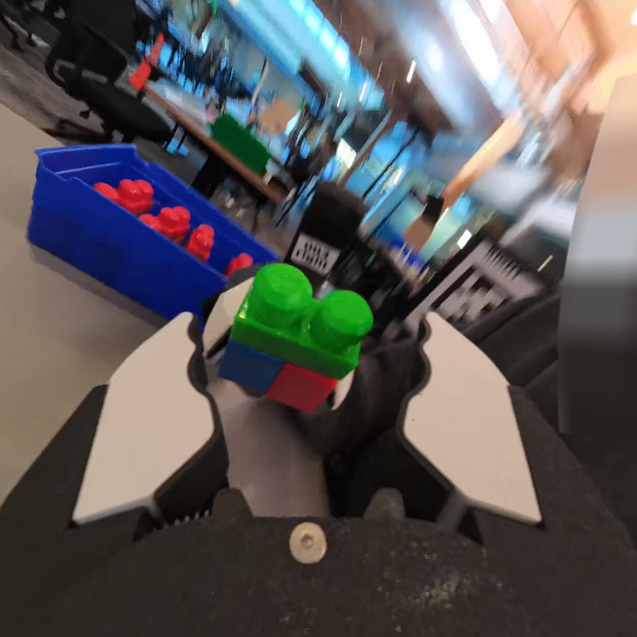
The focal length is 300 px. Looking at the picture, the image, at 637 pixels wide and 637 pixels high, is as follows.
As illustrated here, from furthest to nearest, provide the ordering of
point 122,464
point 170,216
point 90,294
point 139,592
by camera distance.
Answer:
point 170,216, point 90,294, point 122,464, point 139,592

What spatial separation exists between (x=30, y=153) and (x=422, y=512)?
0.660 meters

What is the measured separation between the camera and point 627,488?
0.745ft

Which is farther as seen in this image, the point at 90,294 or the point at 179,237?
the point at 179,237

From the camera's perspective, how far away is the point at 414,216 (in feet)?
10.438

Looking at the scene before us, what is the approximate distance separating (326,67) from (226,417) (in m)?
6.063

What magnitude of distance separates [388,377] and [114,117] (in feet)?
6.951

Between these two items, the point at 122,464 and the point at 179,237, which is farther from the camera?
the point at 179,237

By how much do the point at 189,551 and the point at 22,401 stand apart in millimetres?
276

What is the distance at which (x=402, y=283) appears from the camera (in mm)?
2713

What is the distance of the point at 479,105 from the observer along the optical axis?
3720 millimetres

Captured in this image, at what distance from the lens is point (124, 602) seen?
40 mm

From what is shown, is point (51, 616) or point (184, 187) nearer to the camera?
point (51, 616)

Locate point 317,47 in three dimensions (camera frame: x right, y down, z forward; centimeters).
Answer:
(-1.0, -404.4, 476.3)

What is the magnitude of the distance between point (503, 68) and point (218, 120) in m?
3.162

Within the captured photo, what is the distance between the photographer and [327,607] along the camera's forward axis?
0.133ft

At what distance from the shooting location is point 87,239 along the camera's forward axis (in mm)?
336

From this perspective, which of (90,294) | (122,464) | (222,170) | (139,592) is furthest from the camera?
(222,170)

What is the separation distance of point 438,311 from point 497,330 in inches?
15.20

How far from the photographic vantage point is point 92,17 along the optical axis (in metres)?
1.558

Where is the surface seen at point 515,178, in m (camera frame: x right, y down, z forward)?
(2.765, -1.943, 4.421)

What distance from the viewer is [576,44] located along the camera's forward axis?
3.110 meters

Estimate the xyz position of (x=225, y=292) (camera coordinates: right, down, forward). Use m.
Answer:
(-0.062, -0.016, 0.204)
